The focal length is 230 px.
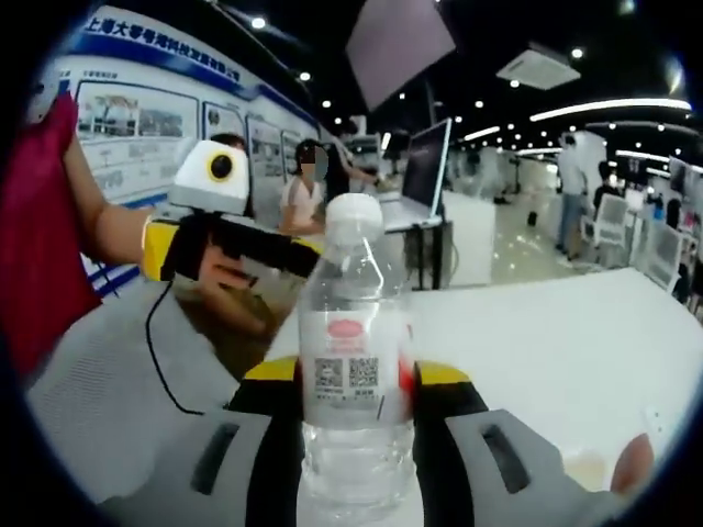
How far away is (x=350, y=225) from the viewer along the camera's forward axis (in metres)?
0.118

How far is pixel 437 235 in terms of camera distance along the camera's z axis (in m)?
0.728

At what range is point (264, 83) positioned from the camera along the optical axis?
233.0cm

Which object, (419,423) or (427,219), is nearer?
(419,423)

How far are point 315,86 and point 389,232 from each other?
3932mm

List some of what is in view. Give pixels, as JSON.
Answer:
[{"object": "white table", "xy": [571, 329]}]

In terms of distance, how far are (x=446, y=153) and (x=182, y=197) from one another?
499 mm

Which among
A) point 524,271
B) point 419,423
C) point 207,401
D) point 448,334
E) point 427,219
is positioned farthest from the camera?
point 524,271

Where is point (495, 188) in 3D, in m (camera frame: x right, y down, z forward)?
(3.055, -1.550, 4.287)

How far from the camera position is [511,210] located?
406.4cm

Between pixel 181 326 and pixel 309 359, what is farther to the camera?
pixel 181 326

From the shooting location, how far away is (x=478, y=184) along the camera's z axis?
439.6 cm

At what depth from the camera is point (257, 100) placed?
2.247 metres

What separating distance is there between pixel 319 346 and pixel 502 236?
13.646 feet

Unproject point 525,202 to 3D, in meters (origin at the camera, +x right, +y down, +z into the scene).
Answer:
(3.477, -1.161, 3.774)

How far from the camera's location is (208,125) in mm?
1486

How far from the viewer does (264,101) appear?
7.911ft

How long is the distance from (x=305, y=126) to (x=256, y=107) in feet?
6.549
